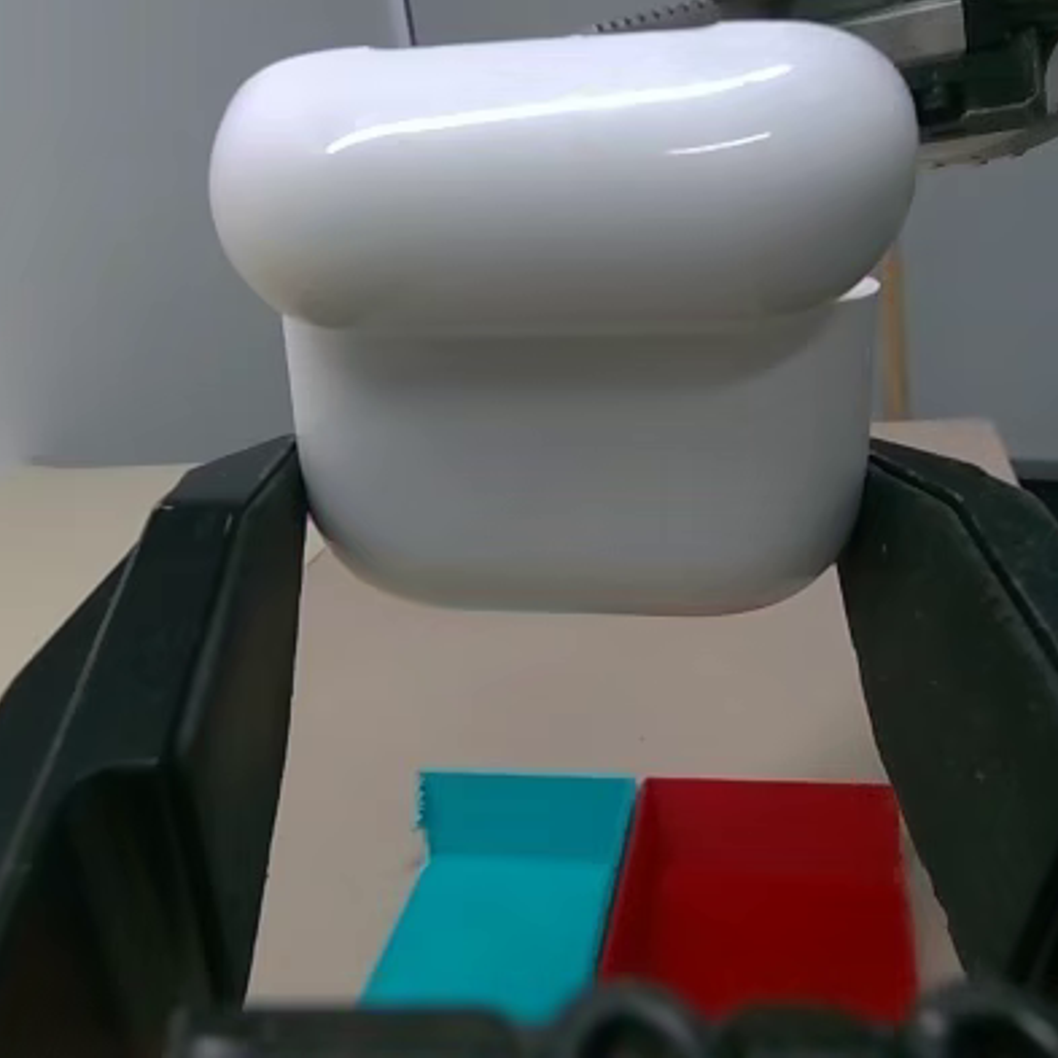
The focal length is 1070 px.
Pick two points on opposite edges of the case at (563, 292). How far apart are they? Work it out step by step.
True size ≈ 4.7 cm
Endpoints: (563, 39), (563, 612)
Size in the image = 612 − 39 = 573 px
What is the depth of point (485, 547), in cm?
8.9
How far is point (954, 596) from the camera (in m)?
0.07
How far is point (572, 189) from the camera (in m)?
0.07
